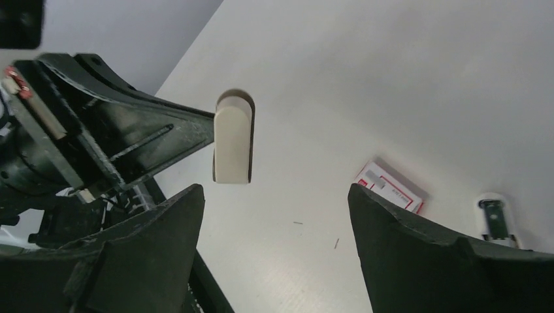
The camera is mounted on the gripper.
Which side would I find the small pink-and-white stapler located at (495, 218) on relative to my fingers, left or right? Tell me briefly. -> right
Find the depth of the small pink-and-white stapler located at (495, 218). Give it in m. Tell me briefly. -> It's roughly 0.25m from the lens.
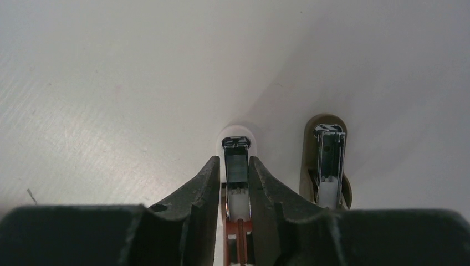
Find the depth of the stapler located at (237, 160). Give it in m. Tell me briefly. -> It's roughly 0.15m from the lens.
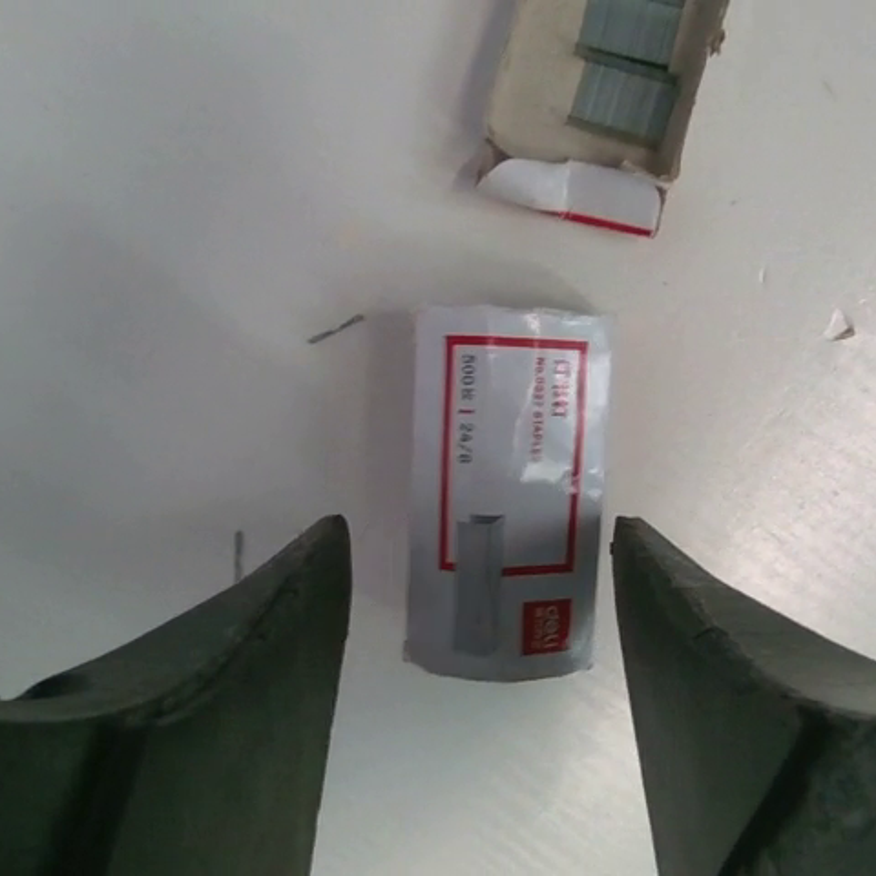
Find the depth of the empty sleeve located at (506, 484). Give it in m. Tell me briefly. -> It's roughly 0.14m from the lens.
